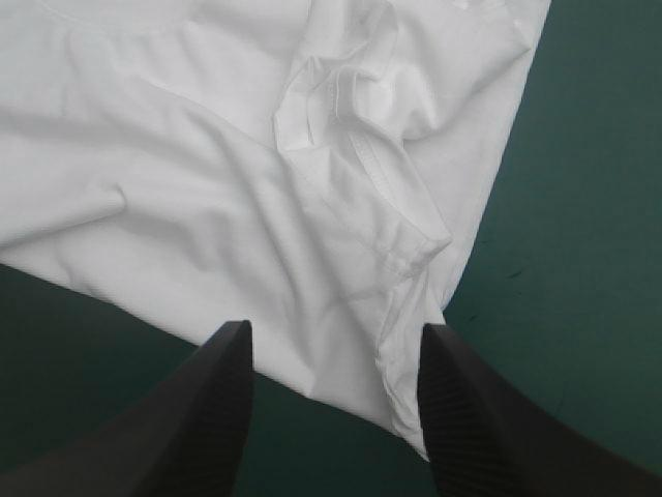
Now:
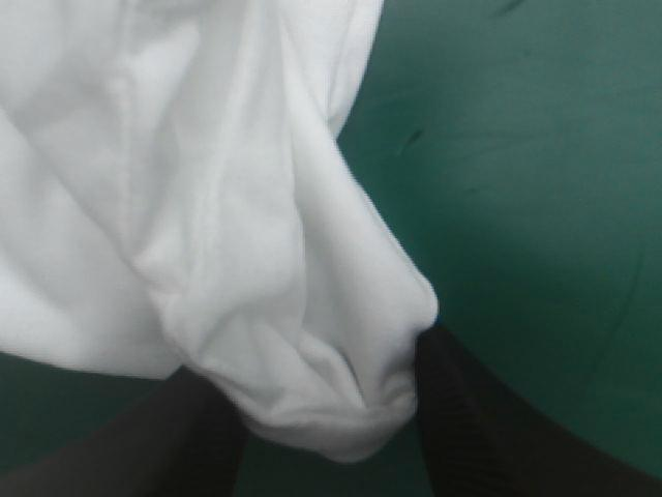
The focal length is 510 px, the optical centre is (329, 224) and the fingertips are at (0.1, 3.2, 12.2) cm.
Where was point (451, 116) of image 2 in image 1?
[487, 312]
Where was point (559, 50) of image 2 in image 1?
[531, 293]
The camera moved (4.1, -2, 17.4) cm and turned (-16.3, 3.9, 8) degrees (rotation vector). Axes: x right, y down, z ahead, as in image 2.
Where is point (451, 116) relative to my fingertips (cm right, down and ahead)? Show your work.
In image 1: (487, 312)
Lens distortion: small
With the camera's turn undone = (487, 312) rotated by (16.3, -3.9, -8) degrees = (450, 146)
Disparity in y = 146 - 116 = 30 px
Pixels from centre = 146 - 224 = -78 px
Depth = (focal length · move down - pixels from centre · move ahead) / disparity = (510 · (-2) - (-78) · 17.4) / 30 = (-1020 - (-1357.2)) / 30 = 337.2 / 30 = 11.2 cm
Right of the camera = (x - centre x) · depth / focal length = (451 - 329) · 11.2 / 510 = 2.7 cm
Down from the camera = (y - centre y) · depth / focal length = (116 - 224) · 11.2 / 510 = -2.4 cm
Offset = (right, down, depth) - fingertips = (2.7, -2.4, 11.2) - (0.1, 3.2, 12.2) = (2.6, -5.6, -1.0) cm
Between the fingers? no
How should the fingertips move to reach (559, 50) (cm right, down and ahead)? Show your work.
In image 1: (531, 293)
Lens distortion: small
With the camera's turn undone = (531, 293) rotated by (16.3, -3.9, -8) degrees = (491, 121)
Disparity in y = 121 - 50 = 71 px
Pixels from centre = 121 - 224 = -103 px
Depth = (focal length · move down - pixels from centre · move ahead) / disparity = (510 · (-2) - (-103) · 17.4) / 71 = (-1020 - (-1792.2)) / 71 = 772.2 / 71 = 10.9 cm
Right of the camera = (x - centre x) · depth / focal length = (559 - 329) · 10.9 / 510 = 4.9 cm
Down from the camera = (y - centre y) · depth / focal length = (50 - 224) · 10.9 / 510 = -3.7 cm
Offset = (right, down, depth) - fingertips = (4.9, -3.7, 10.9) - (0.1, 3.2, 12.2) = (4.8, -6.9, -1.3) cm
Between the fingers? no
